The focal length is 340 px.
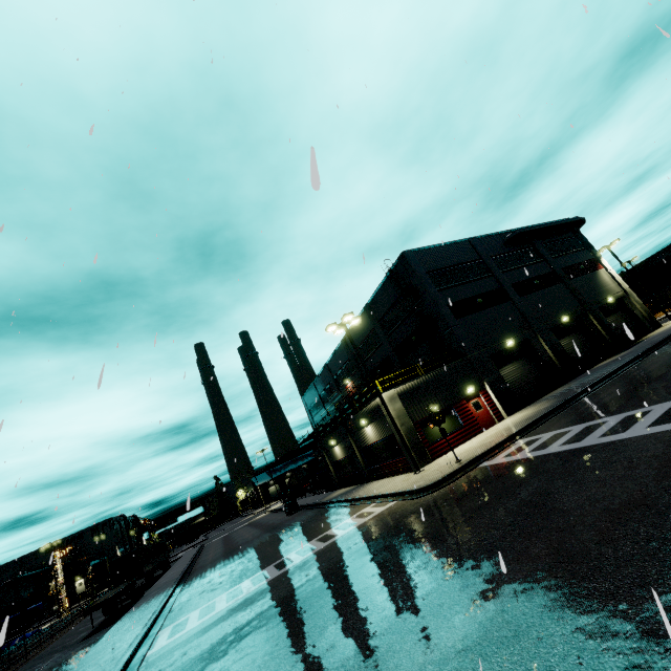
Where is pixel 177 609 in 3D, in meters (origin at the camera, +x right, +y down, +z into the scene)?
(-7.43, 12.91, 15.80)

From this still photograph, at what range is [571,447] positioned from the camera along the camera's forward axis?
35.1 feet

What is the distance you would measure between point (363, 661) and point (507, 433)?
571 inches

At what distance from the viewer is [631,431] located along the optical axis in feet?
31.0

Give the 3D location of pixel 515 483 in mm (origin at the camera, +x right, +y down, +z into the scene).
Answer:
(5305, 4377, 9898)

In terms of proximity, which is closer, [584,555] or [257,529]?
[584,555]

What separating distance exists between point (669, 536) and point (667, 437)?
14.8 feet

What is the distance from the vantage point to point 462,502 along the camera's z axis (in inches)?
416

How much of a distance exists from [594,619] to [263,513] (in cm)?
6923

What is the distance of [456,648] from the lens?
4.52 metres

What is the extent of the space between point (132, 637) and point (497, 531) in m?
15.0

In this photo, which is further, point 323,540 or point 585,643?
point 323,540

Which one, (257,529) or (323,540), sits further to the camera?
(257,529)

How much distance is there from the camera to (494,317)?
27.8m

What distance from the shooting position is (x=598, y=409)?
45.9 ft

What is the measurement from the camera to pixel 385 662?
4.95 meters

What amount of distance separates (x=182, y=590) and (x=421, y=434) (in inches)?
687

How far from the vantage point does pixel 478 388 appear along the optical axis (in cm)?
2389

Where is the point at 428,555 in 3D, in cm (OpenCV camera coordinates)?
(220, 520, 795)

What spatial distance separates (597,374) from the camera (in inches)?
885

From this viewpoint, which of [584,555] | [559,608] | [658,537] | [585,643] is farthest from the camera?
[584,555]

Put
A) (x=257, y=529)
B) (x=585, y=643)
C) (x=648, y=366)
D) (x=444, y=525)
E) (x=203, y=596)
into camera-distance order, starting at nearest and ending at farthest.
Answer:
1. (x=585, y=643)
2. (x=444, y=525)
3. (x=203, y=596)
4. (x=648, y=366)
5. (x=257, y=529)

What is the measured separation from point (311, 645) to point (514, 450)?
11122mm
